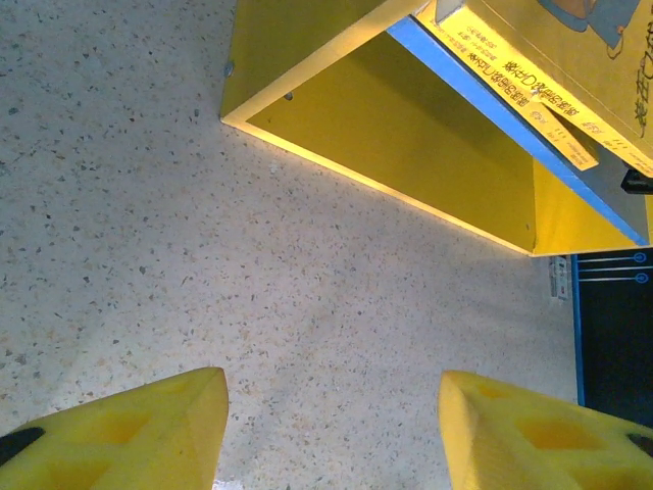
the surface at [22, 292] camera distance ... 0.183 meters
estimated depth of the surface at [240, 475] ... 0.245 meters
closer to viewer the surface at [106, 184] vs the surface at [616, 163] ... the surface at [106, 184]
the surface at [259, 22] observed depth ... 0.247 meters
